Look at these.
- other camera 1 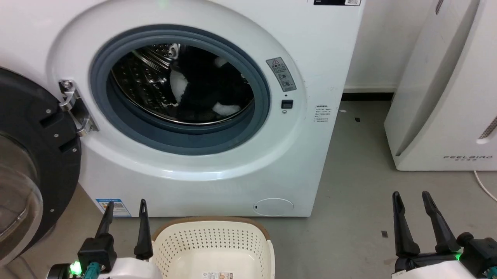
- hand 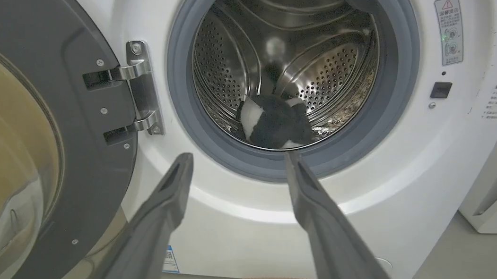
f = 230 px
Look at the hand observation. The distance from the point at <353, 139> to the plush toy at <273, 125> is 21.5 centimeters.
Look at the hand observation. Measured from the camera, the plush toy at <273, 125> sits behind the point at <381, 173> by 17.8 centimeters.
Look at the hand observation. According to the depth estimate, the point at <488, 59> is 27.0 centimeters from the camera.
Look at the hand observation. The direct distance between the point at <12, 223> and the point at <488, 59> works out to 53.7 centimeters.
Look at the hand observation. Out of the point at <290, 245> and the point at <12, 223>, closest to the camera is the point at <12, 223>.
